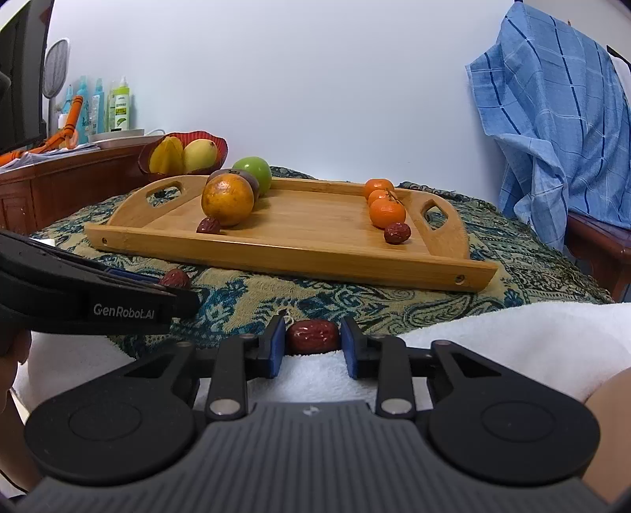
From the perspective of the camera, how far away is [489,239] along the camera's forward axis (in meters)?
0.33

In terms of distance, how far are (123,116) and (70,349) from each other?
83.2cm

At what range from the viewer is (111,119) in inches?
26.37

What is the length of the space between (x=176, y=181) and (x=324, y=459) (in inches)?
16.37

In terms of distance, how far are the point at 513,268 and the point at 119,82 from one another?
1.03 meters

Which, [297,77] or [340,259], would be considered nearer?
[340,259]

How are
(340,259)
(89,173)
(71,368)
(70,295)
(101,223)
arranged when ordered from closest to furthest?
(70,295) < (71,368) < (340,259) < (101,223) < (89,173)

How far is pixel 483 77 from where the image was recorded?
1.951 ft

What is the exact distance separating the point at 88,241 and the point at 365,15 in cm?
84.0

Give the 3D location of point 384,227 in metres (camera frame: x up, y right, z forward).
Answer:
(0.025, 0.076, 0.304)

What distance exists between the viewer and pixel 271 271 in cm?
22.7

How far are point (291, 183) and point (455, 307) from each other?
0.32 meters

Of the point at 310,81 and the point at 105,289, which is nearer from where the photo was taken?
the point at 105,289

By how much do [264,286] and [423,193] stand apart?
277mm

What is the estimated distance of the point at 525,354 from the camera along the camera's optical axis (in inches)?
5.23

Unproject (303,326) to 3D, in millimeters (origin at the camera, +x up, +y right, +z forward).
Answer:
(-34, -4, 132)

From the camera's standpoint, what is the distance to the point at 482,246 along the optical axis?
308 mm

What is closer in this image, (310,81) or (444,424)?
(444,424)

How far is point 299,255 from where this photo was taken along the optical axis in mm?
216

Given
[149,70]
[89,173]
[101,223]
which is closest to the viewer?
[101,223]

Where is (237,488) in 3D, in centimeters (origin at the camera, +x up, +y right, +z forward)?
(-3.8, -1.2, 3.5)

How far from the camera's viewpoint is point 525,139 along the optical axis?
0.51 meters

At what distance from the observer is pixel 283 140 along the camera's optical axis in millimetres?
786
